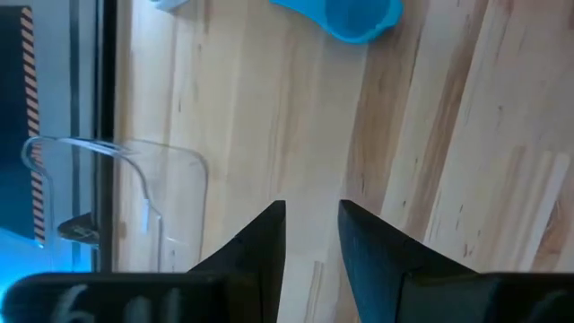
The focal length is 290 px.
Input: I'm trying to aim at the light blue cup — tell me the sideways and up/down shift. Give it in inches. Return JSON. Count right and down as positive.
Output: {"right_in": 2.0, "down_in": -3.5}
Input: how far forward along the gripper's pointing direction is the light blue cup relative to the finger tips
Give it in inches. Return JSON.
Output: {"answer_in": 7.9}
